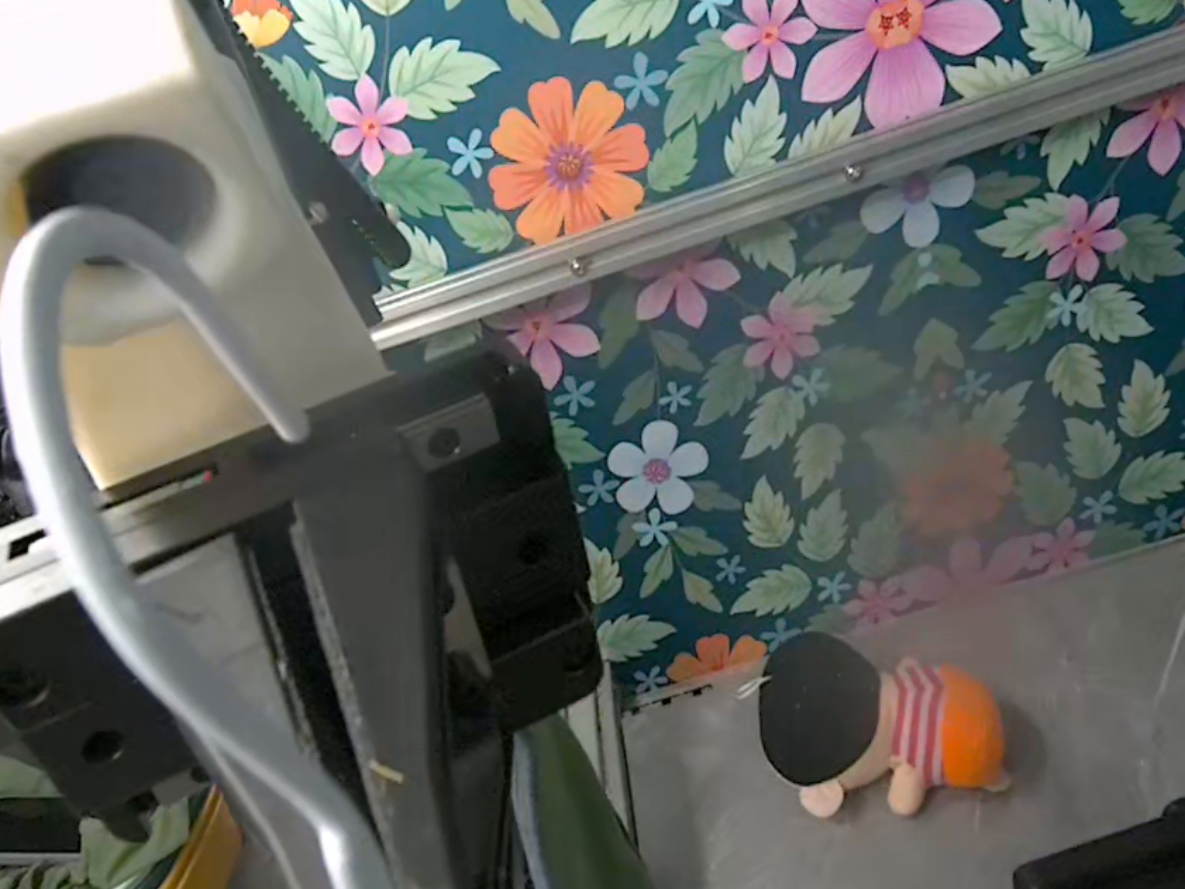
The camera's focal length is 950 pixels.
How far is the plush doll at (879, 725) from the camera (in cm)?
66.0
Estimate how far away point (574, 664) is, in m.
0.20
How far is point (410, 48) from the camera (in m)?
0.67
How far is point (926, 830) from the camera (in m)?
0.69
